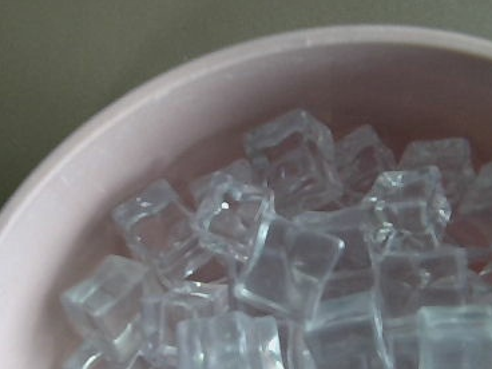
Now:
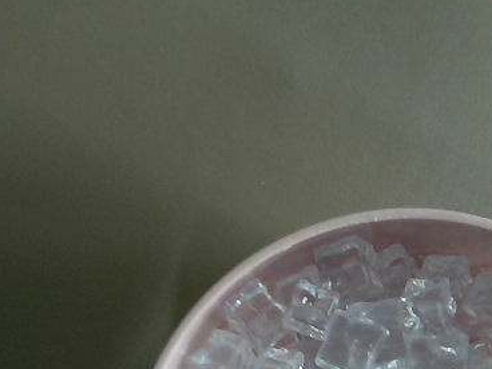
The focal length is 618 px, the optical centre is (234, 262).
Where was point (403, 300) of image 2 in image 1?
[370, 200]
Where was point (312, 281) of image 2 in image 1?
[240, 179]
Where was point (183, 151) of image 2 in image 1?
[73, 13]
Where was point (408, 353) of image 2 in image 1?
[377, 281]
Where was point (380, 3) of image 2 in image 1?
out of view
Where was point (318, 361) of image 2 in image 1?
[240, 292]
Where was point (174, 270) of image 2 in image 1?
hidden
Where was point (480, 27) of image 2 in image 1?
out of view
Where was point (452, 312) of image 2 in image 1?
[444, 219]
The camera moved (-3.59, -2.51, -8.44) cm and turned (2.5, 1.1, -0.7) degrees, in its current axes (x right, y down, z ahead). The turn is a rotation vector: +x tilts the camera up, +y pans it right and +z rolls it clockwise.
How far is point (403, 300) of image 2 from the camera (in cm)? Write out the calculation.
In image 1: (370, 200)
Lens distortion: small
With the camera's turn undone = (370, 200) rotated by (-2.5, -1.1, 0.7) degrees = (358, 229)
Disparity in y = 229 - 300 = -71 px
Pixels from centre = 229 - 262 = -33 px
Depth = (focal length × move down - pixels from centre × move ahead) / disparity = (618 × (-2.51) - (-33) × (-8.44)) / (-71) = (-1551.18 - 278.52) / (-71) = -1829.7 / (-71) = 25.8 cm
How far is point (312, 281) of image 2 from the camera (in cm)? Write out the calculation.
In image 1: (240, 179)
Lens distortion: small
With the camera's turn undone = (240, 179) rotated by (-2.5, -1.1, 0.7) degrees = (229, 206)
Disparity in x = 229 - 312 = -83 px
Pixels from centre = 229 - 234 = -5 px
Depth = (focal length × move right - pixels from centre × move ahead) / disparity = (618 × (-3.59) - (-5) × (-8.44)) / (-83) = (-2218.62 - 42.2) / (-83) = -2260.82 / (-83) = 27.2 cm
